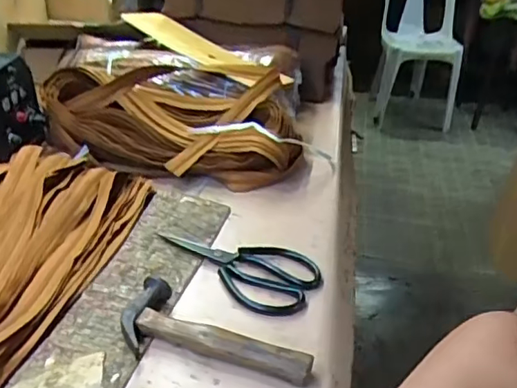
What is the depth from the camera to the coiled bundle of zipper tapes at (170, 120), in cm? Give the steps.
Edges: (48, 121), (298, 133)
True size parallel to the image plane ≈ 38.4 cm
Size in pixels = √((298 - 48)² + (133 - 121)²) = 250 px
Focal length ≈ 550 px
Depth = focal length · true size / size in pixels = 550 · 38.4 / 250 = 84.5 cm
